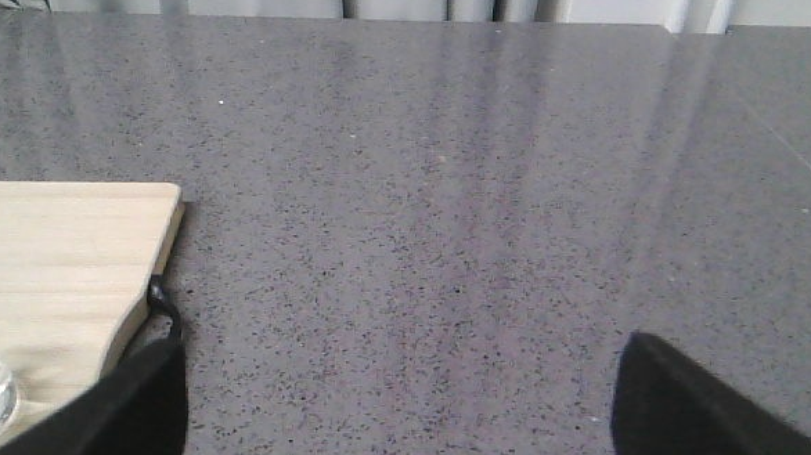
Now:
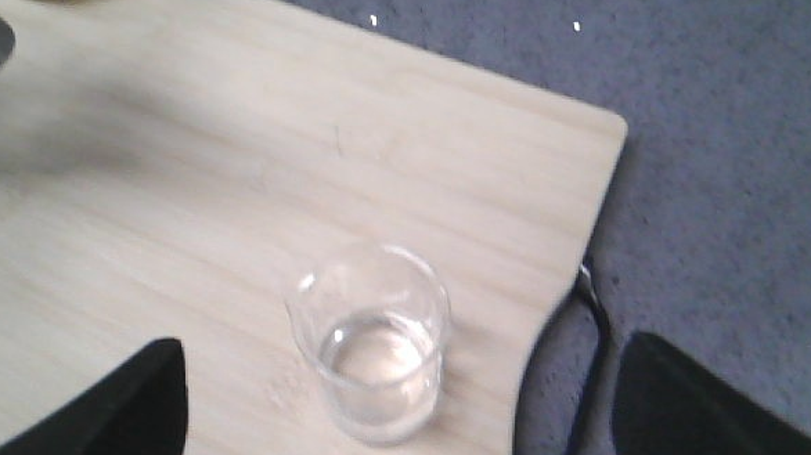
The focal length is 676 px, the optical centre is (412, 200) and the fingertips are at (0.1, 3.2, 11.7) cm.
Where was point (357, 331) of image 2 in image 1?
out of view
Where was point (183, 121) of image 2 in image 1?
out of view
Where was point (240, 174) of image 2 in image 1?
out of view
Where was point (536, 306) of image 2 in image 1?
[110, 317]
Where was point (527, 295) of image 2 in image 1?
[102, 312]
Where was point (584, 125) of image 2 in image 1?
[144, 195]
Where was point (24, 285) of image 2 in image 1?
out of view
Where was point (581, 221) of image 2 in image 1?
[146, 254]
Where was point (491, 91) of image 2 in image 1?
[59, 193]
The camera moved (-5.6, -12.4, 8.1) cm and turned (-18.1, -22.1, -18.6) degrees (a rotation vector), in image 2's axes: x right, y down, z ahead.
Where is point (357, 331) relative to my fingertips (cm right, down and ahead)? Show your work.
Same point in image 1: out of view, so can't triangulate
Depth by eye ~ 26.9 cm
Right of the camera = (x - centre x) * depth / focal length = (357 - 412) * 26.9 / 676 = -2.2 cm
Down from the camera = (y - centre y) * depth / focal length = (331 - 200) * 26.9 / 676 = 5.2 cm
Offset = (right, down, depth) - fingertips = (-2.2, 5.2, 26.9) - (0.1, 3.2, 11.7) = (-2.3, 2.0, 15.2) cm
Would the fingertips close on that exact spot? no
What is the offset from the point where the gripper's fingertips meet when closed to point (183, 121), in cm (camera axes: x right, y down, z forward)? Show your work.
Same point in image 1: out of view, so can't triangulate
Depth by eye ~ 33.5 cm
Right of the camera = (x - centre x) * depth / focal length = (183 - 412) * 33.5 / 676 = -11.3 cm
Down from the camera = (y - centre y) * depth / focal length = (121 - 200) * 33.5 / 676 = -3.9 cm
Offset = (right, down, depth) - fingertips = (-11.3, -3.9, 33.5) - (0.1, 3.2, 11.7) = (-11.4, -7.1, 21.8) cm
Would the fingertips close on that exact spot? no
